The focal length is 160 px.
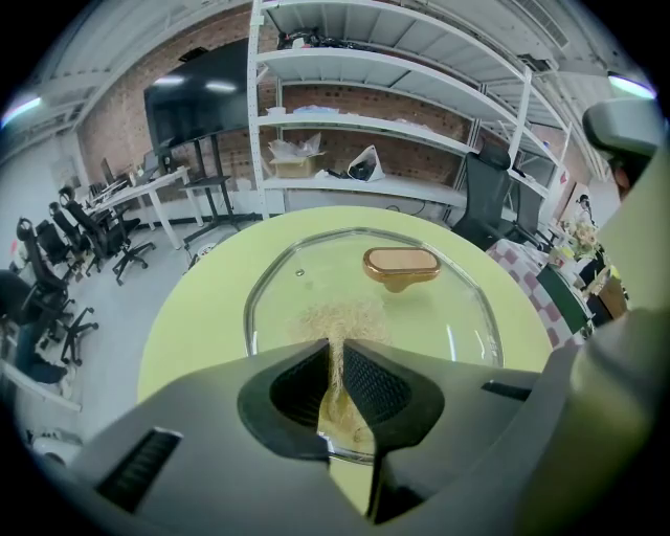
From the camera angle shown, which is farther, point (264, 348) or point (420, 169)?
point (420, 169)

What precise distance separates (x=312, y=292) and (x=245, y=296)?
0.09m

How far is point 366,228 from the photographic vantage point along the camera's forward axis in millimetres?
291

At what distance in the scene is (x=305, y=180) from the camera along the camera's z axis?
3.338 ft

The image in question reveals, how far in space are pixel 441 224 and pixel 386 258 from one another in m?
2.09

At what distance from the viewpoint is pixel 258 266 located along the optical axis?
222 mm

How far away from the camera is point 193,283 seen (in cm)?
18.9

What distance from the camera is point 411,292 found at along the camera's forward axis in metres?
0.20

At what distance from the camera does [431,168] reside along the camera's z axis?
1481 millimetres

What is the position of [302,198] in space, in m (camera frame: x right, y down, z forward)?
(-0.374, -0.736, 1.702)

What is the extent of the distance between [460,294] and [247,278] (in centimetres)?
30.6

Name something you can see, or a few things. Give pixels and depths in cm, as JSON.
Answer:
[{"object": "handle", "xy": [401, 264], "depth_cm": 12.8}, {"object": "lid", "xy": [439, 315], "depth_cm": 17.1}, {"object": "bench", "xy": [198, 324], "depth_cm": 14.7}]

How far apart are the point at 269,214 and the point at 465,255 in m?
1.95

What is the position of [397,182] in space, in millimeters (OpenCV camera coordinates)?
(528, -683, 1204)

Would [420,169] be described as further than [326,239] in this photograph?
Yes

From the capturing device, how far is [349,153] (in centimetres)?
142.9

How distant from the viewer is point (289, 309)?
171 millimetres

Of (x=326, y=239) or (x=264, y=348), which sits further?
(x=326, y=239)
